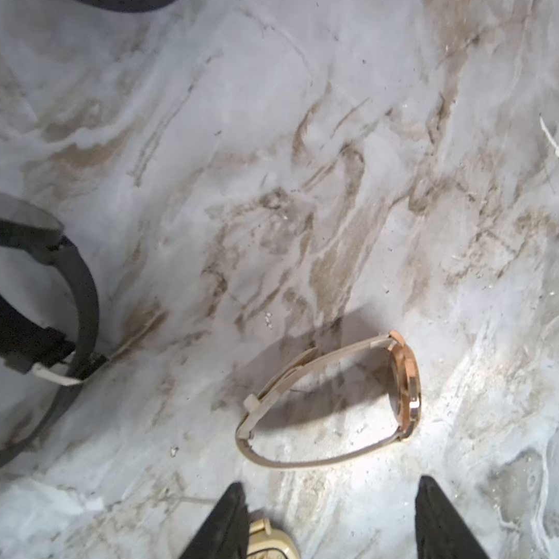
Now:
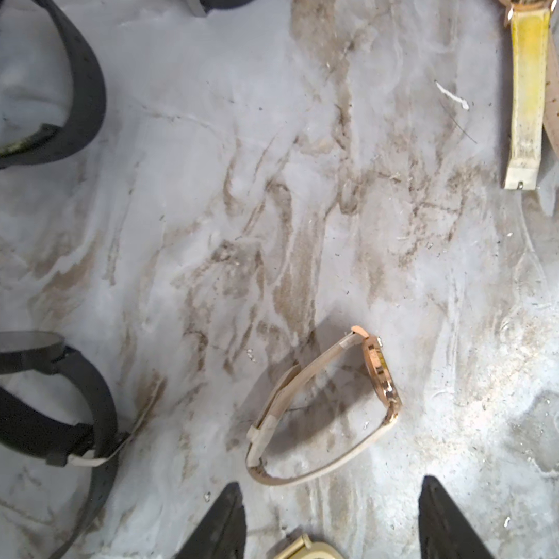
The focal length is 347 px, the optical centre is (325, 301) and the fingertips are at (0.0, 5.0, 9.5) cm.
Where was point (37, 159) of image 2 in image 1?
out of view
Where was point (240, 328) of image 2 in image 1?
[265, 287]
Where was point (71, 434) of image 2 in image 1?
[38, 337]
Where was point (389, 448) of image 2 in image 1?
[375, 459]
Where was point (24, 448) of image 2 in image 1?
out of view
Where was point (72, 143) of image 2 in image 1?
out of view
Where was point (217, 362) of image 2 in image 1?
[230, 314]
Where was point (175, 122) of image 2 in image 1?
[266, 32]
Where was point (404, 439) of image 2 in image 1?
[391, 454]
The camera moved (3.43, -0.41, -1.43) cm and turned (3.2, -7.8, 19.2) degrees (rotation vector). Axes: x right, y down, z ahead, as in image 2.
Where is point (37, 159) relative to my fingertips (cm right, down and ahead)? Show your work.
In image 1: out of view, so can't triangulate
Depth ~ 14.1 cm
Right of the camera ~ -11.7 cm
Down from the camera ~ -5.5 cm
From the fingertips = (right, down, depth) - fingertips = (-11.7, -5.5, 14.1) - (0.0, 5.0, 9.5) = (-11.7, -10.5, 4.6) cm
Between the fingers? no
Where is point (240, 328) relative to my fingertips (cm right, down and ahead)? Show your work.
In image 1: (265, 287)
Lens distortion: small
Corrected for the turn = (265, 287) rotated by (-3.2, 7.8, -19.2) degrees = (314, 319)
Shift in x = 314 - 240 = 74 px
Pixels from centre = 314 - 325 = -11 px
Depth = (focal length * move right - pixels from centre * move ahead) / shift = (347 * 3.43 - (-11) * (-1.43)) / 74 = (1190.21 - 15.73) / 74 = 1174.48 / 74 = 15.9 cm
Right of the camera = (x - centre x) * depth / focal length = (240 - 325) * 15.9 / 347 = -3.9 cm
Down from the camera = (y - centre y) * depth / focal length = (328 - 301) * 15.9 / 347 = 1.2 cm
From the fingertips = (right, down, depth) - fingertips = (-3.9, 1.2, 15.9) - (0.0, 5.0, 9.5) = (-3.9, -3.8, 6.4) cm
Between the fingers? no
